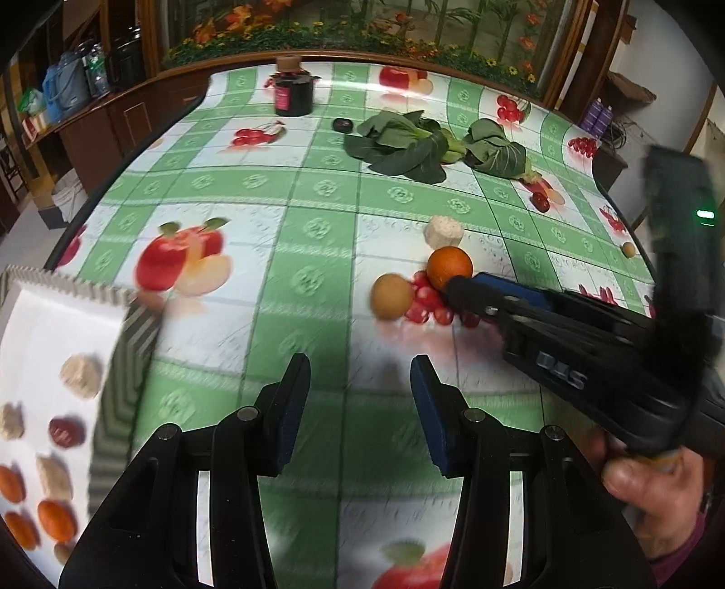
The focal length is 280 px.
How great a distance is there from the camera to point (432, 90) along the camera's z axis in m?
0.365

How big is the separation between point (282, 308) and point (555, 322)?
0.498 ft

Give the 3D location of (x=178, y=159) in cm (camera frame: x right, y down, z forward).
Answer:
(-21.6, -16.3, 25.3)

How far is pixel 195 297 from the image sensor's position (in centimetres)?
16.6

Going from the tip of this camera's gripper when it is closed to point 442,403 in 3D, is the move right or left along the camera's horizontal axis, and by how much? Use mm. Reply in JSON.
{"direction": "right", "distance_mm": 28}

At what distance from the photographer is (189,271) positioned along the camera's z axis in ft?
0.579

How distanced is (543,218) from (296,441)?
1.099 feet

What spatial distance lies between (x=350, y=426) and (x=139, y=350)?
12.9cm

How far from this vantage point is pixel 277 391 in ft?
0.295

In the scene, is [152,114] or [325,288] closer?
[325,288]

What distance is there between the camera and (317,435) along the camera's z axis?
134 millimetres

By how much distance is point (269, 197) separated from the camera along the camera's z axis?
22.5cm

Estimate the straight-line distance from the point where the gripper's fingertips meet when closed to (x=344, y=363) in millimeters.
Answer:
29

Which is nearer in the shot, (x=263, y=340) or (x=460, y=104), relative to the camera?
(x=263, y=340)

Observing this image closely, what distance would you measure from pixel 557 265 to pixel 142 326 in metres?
0.345

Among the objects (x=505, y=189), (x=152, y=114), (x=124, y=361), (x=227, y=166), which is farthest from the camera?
(x=152, y=114)

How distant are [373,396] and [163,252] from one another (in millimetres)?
190

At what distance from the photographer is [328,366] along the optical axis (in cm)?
15.5

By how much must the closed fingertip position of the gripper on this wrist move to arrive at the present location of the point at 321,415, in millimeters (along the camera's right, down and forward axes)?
(-20, 29, 10)

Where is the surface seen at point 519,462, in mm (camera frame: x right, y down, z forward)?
(48, 50, 63)

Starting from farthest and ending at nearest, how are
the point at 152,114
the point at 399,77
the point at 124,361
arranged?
the point at 152,114
the point at 399,77
the point at 124,361

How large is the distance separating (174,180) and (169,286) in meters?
0.146

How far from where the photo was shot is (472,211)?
24.8cm

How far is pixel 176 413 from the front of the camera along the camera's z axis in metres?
0.125

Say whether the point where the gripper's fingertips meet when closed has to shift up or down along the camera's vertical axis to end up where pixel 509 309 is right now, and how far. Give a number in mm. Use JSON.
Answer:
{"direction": "up", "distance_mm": 28}

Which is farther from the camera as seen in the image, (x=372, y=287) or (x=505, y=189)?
(x=505, y=189)

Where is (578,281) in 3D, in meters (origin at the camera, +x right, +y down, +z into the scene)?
(0.228, -0.016, 0.225)
